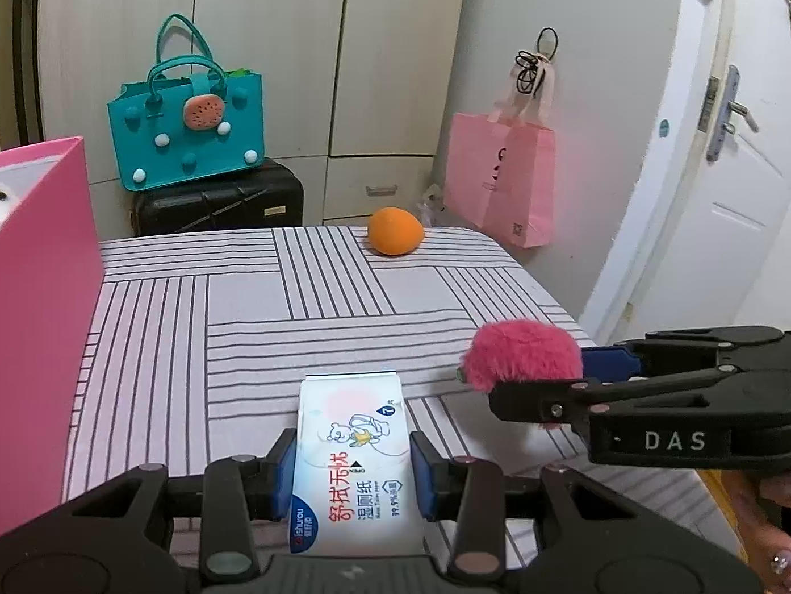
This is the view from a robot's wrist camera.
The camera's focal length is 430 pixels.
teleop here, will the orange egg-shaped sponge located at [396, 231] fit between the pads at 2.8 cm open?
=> No.
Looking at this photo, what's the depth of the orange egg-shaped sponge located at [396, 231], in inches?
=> About 13.3 in.
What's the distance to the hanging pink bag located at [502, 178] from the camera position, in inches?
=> About 33.6 in.
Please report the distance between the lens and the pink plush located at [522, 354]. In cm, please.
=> About 17.7 cm.
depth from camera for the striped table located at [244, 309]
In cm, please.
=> About 27.5 cm.
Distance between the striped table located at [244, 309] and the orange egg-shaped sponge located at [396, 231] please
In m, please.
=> About 0.142 m.
